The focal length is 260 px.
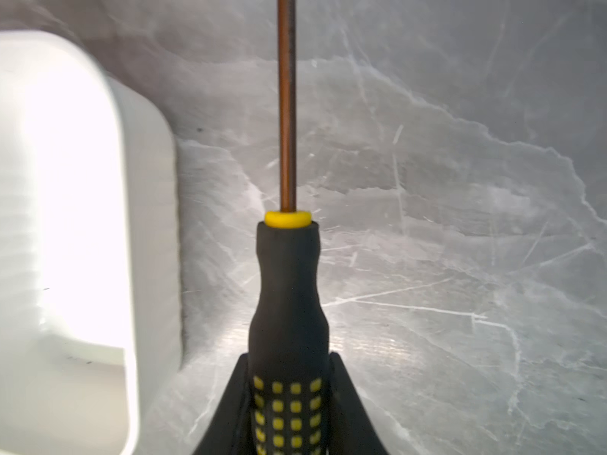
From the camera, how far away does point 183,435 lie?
226mm

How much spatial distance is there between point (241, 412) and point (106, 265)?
21.2 cm

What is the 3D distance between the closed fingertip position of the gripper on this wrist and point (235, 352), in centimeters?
13.2

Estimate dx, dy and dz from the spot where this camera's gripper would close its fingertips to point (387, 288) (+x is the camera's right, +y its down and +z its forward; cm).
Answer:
(6.2, -0.8, 8.7)

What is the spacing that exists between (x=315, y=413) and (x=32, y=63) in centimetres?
22.2

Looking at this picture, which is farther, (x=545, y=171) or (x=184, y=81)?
(x=184, y=81)

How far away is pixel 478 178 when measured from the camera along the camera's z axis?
16.4cm

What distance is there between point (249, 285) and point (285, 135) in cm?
14.3

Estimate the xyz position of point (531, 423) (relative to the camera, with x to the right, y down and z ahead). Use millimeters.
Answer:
(156, 125, 181)

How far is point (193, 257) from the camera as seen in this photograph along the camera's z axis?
0.20m

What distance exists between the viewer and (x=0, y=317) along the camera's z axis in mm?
199

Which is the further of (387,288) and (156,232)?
(387,288)

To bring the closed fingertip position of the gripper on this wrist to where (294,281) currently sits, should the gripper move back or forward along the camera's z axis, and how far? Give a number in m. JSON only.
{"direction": "back", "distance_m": 0.026}

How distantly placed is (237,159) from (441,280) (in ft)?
0.53

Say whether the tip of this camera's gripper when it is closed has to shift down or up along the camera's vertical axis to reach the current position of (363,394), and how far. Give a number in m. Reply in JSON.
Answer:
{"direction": "down", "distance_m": 0.070}

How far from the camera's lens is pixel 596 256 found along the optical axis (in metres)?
0.16

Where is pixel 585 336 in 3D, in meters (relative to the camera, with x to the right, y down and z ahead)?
(0.180, 0.065, 0.168)

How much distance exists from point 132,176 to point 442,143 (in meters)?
0.18

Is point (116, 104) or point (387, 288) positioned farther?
point (387, 288)

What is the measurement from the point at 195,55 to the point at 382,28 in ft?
0.42

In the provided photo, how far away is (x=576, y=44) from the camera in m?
0.15

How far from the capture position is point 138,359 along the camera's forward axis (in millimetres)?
145

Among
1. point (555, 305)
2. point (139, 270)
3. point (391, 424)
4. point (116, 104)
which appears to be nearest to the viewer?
point (116, 104)

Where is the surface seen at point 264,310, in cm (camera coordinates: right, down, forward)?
(-1.1, 2.1, 7.1)

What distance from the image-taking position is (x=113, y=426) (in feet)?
0.61

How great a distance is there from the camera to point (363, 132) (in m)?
0.17

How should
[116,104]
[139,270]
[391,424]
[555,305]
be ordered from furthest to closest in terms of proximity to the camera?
[391,424], [555,305], [139,270], [116,104]
